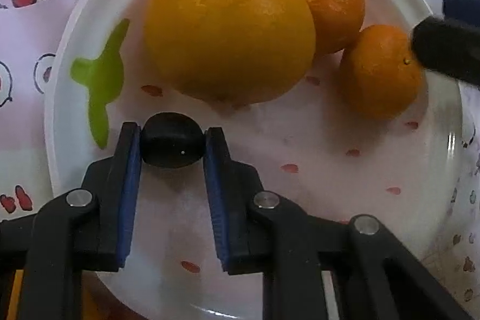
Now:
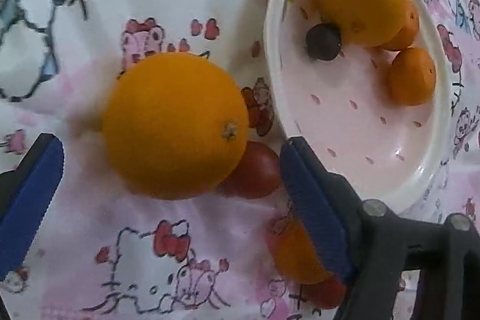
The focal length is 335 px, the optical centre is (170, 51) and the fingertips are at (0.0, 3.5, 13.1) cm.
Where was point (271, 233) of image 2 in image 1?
out of view
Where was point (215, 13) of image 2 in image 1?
[16, 179]
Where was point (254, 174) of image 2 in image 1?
out of view
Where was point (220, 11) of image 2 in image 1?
[19, 175]
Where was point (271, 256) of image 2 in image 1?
out of view
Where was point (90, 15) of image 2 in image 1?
out of view
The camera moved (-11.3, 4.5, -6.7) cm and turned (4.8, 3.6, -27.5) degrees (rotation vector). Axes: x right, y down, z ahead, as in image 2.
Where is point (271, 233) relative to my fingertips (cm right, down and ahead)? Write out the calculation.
Same point in image 1: out of view, so can't triangulate
Depth by eye ≈ 16.3 cm
Right of the camera ≈ 5.7 cm
Down from the camera ≈ 10.3 cm
Offset = (right, down, depth) - fingertips = (5.7, 10.3, 16.3) - (0.0, 3.5, 13.1) = (5.7, 6.8, 3.2) cm
Would closing now pinch that exact spot? no
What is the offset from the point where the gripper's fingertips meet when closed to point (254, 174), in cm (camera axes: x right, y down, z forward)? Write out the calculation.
Same point in image 1: out of view, so can't triangulate
Depth by eye ≈ 15.1 cm
Right of the camera ≈ 4.1 cm
Down from the camera ≈ 5.9 cm
Offset = (right, down, depth) - fingertips = (4.1, 5.9, 15.1) - (0.0, 3.5, 13.1) = (4.1, 2.4, 2.0) cm
Would closing now pinch that exact spot? no
